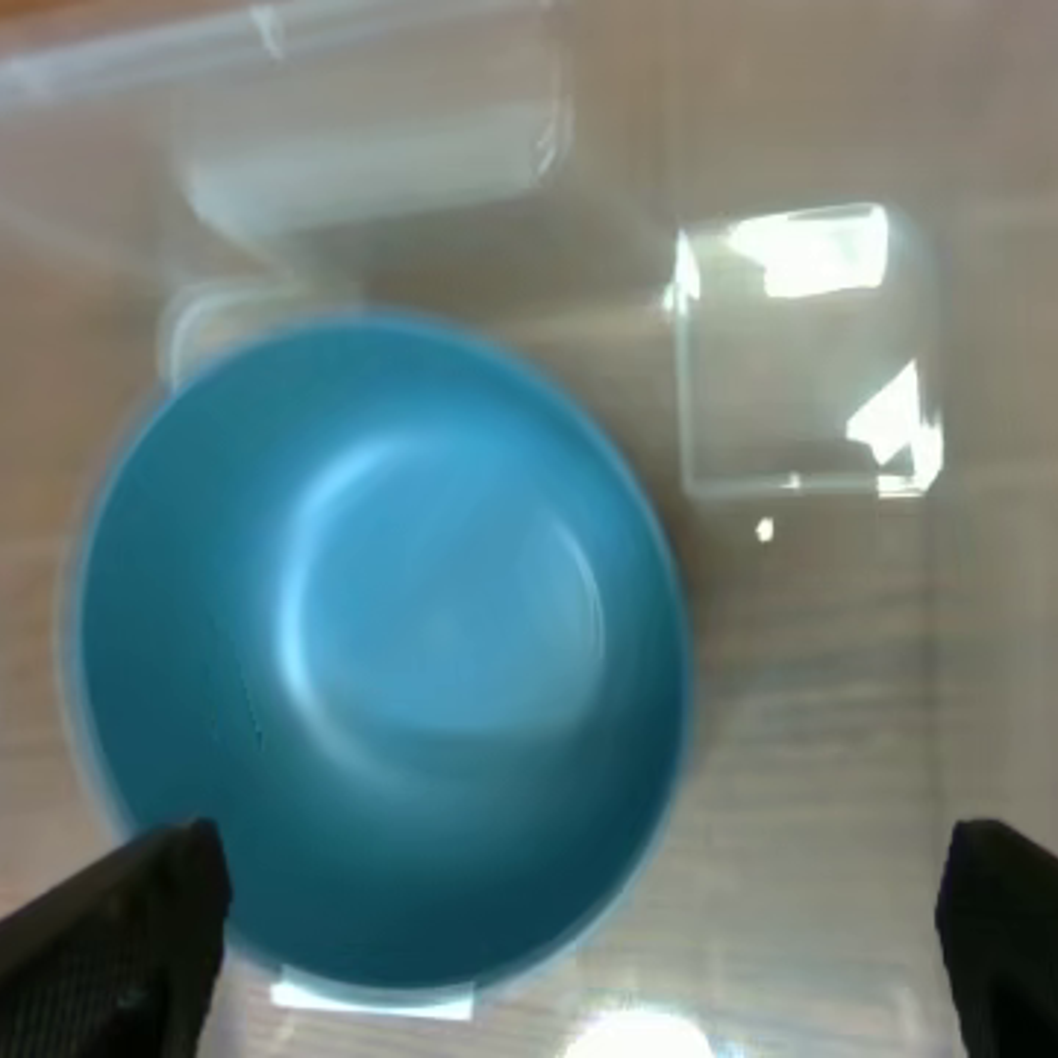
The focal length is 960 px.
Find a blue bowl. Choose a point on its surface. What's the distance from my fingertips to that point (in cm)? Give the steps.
Where the fingertips would meet: at (565, 875), depth ≈ 9.5 cm
Blue bowl: at (383, 671), depth ≈ 29.0 cm
Forward = object depth − fingertip depth = 29.0 − 9.5 = 19.5 cm
Right of the fingertips ≈ -5.6 cm
Down from the fingertips ≈ 1.0 cm
Straight-line distance = √(forward² + right² + down²) = √(19.5² + (-5.6)² + 1.0²) = 20.3 cm
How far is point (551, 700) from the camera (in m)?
0.28
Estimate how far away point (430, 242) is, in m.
0.30
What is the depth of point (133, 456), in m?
0.24
